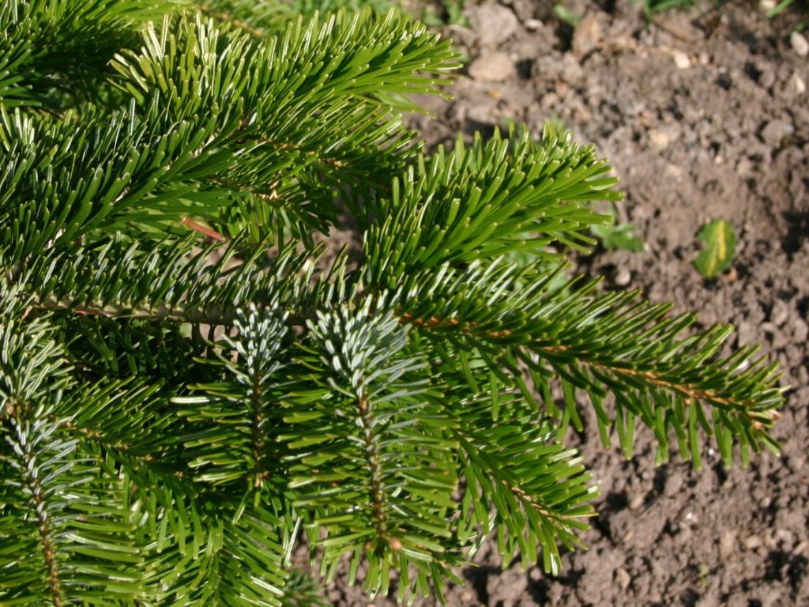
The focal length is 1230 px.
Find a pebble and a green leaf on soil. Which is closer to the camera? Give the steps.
Pebble: pixel (492, 68), depth ≈ 71.2 cm
Green leaf on soil: pixel (716, 247), depth ≈ 62.5 cm
Compare the depths: 62.5 < 71.2
Closer: green leaf on soil
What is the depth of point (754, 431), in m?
0.364
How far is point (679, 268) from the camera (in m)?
0.627
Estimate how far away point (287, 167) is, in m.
0.406
